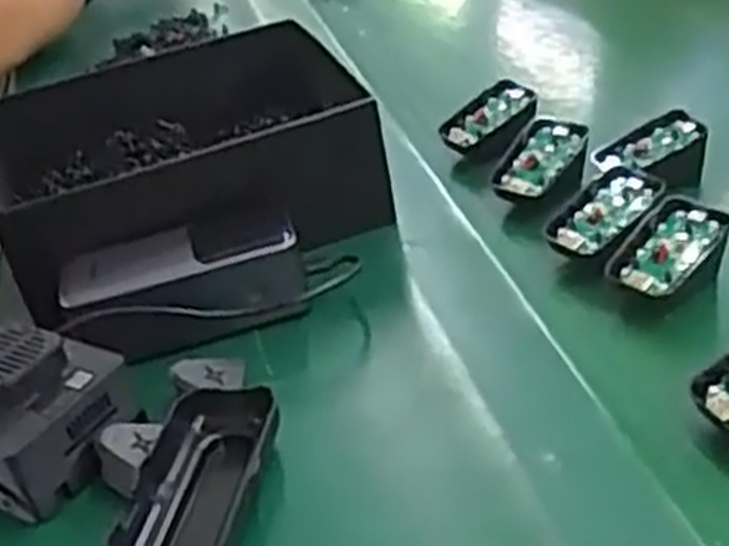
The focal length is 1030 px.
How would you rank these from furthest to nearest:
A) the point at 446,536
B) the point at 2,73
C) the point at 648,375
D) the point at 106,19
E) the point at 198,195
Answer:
the point at 106,19
the point at 2,73
the point at 198,195
the point at 648,375
the point at 446,536

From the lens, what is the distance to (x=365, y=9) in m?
1.081

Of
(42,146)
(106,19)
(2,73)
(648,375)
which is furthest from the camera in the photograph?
(106,19)

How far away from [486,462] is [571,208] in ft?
0.649

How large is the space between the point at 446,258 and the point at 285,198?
0.104 m

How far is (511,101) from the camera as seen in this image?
0.734 metres

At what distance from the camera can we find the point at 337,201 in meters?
0.630

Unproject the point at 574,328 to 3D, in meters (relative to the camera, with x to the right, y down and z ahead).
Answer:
(0.121, 0.032, 0.583)

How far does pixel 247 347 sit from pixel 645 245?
227mm

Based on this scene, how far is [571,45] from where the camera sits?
3.226 feet

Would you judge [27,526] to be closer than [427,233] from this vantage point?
Yes

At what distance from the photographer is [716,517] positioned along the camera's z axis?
0.424m

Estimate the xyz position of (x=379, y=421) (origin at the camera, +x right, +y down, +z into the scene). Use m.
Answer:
(0.008, 0.073, 0.507)

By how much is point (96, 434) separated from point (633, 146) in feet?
1.250

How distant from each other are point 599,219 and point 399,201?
13.5 centimetres

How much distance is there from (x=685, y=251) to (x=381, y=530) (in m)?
0.227

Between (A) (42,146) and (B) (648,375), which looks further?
(A) (42,146)

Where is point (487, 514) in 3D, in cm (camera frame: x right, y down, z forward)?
(5.4, 10.7, 44.9)

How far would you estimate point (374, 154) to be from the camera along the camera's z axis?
0.627m

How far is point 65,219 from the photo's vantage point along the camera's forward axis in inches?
22.53

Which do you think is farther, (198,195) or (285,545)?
(198,195)

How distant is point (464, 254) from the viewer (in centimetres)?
61.9

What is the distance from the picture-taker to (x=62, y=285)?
0.557 meters
